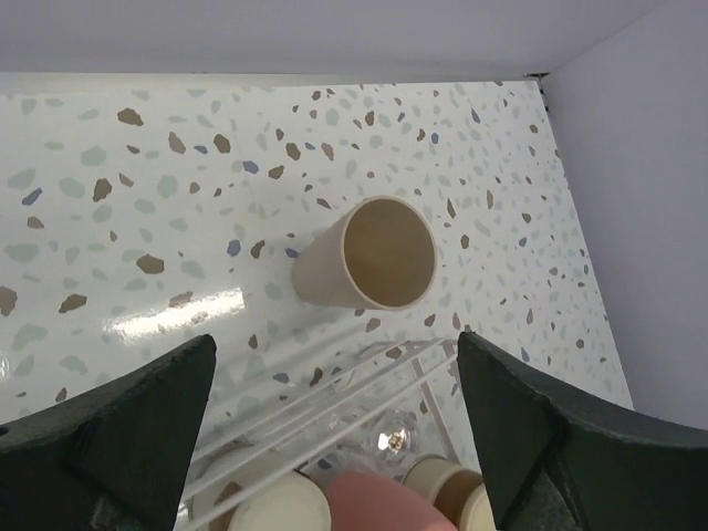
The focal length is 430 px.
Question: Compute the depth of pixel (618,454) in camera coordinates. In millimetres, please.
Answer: approximately 59 millimeters

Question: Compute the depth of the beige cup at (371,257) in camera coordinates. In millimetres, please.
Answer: approximately 391 millimeters

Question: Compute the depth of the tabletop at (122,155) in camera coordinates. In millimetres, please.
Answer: approximately 357 millimeters

